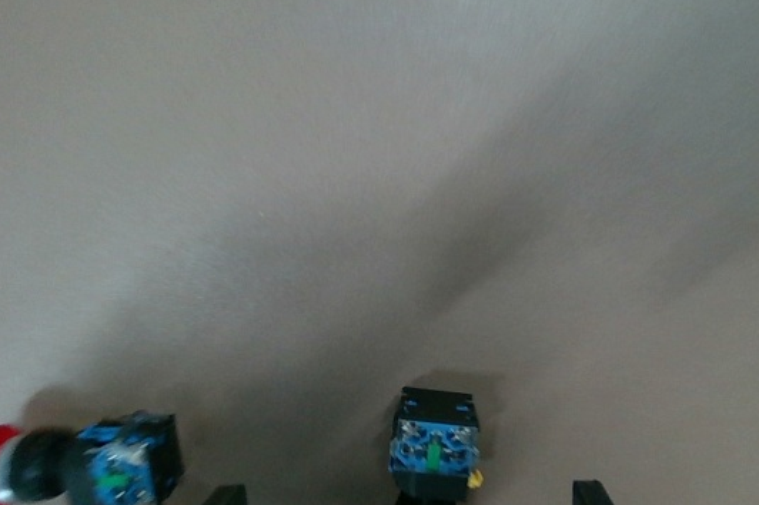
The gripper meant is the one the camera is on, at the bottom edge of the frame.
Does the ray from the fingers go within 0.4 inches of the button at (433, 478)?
No

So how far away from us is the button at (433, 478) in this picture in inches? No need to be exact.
Around 9 inches

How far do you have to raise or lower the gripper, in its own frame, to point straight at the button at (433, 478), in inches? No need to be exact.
1 inch down

